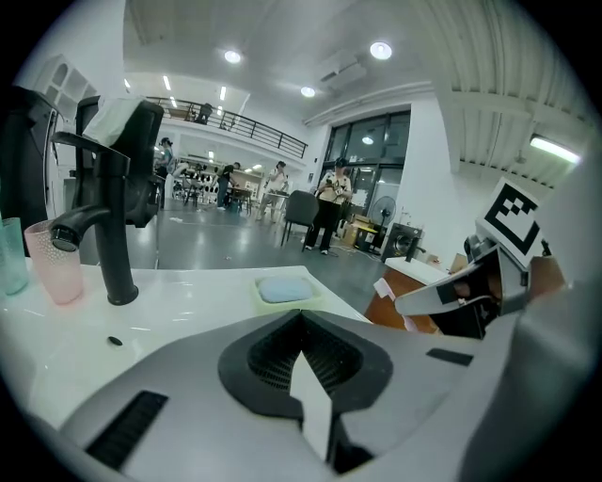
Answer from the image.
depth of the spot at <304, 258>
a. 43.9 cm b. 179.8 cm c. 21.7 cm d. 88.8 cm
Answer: b
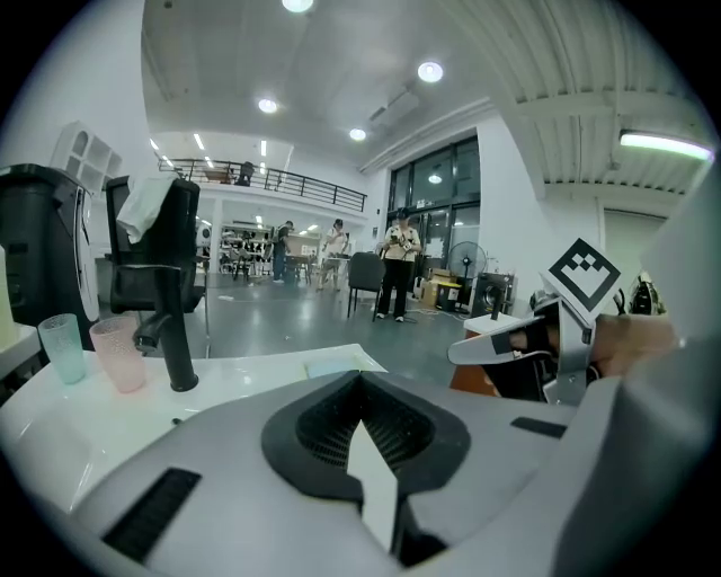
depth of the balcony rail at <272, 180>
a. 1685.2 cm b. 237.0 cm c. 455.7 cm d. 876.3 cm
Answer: c
